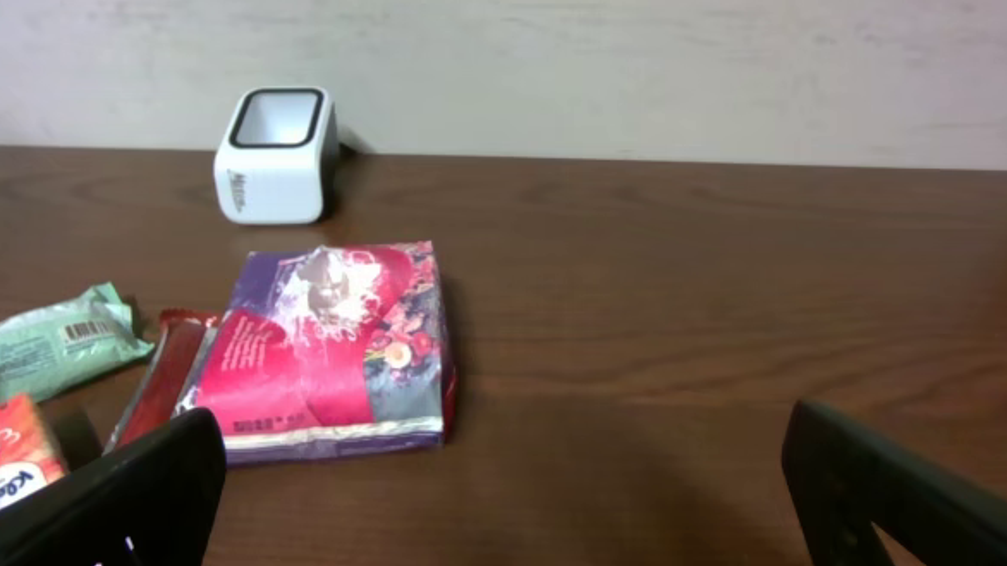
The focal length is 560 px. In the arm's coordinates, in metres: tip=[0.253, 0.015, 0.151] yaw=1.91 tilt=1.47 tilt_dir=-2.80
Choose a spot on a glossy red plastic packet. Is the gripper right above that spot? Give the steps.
Glossy red plastic packet: at (188, 327)
Where the gripper would land: below the image
Offset right in the image ≈ -0.189 m
Offset up in the image ≈ 0.199 m
Image right, in the arm's axes = (cos(yaw), sin(yaw)) = (cos(1.91), sin(1.91)) = (-0.333, 0.943)
Image up, in the arm's axes = (-sin(yaw), cos(yaw)) = (-0.943, -0.333)
Move = offset right · image right + offset up · image up = -0.189 · (-0.333, 0.943) + 0.199 · (-0.943, -0.333) = (-0.125, -0.244) m
Goal = tip + move = (0.253, 0.015) + (-0.125, -0.244) = (0.128, -0.229) m
Distance to move = √((-0.125)² + (-0.244)²) = 0.274 m
Lined up (within 0.02 m)? 0.274 ≥ 0.02, so no
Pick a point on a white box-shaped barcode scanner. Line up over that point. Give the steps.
White box-shaped barcode scanner: at (280, 147)
Where the gripper would land: below the image
Offset right in the image ≈ -0.181 m
Offset up in the image ≈ 0.374 m
Image right, in the arm's axes = (cos(yaw), sin(yaw)) = (cos(1.91), sin(1.91)) = (-0.333, 0.943)
Image up, in the arm's axes = (-sin(yaw), cos(yaw)) = (-0.943, -0.333)
Move = offset right · image right + offset up · image up = -0.181 · (-0.333, 0.943) + 0.374 · (-0.943, -0.333) = (-0.292, -0.295) m
Goal = tip + move = (0.253, 0.015) + (-0.292, -0.295) = (-0.039, -0.280) m
Distance to move = √((-0.292)² + (-0.295)²) = 0.415 m
Lined up to begin with (within 0.02 m)? 0.415 ≥ 0.02, so no
